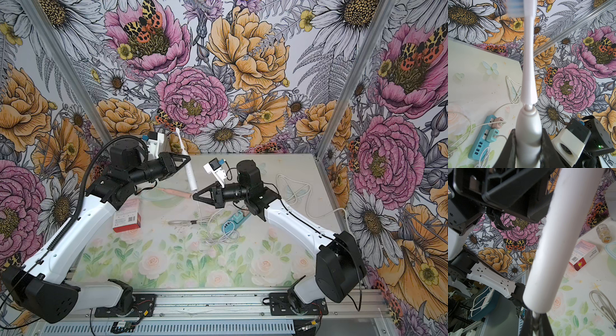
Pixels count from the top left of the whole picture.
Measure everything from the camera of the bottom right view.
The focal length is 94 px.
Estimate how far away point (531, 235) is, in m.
0.620
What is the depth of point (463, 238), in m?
0.245
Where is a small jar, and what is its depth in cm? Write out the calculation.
Pixel: (603, 233)
Opposite edges: (600, 224), (607, 243)
Span in the image = √((607 − 600)² + (243 − 224)²) = 20 px
Actual span ≈ 9.6 cm
Depth = focal length × actual span ÷ span in the image = 94 × 9.6 ÷ 20 = 45.1 cm
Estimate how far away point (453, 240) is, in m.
0.236
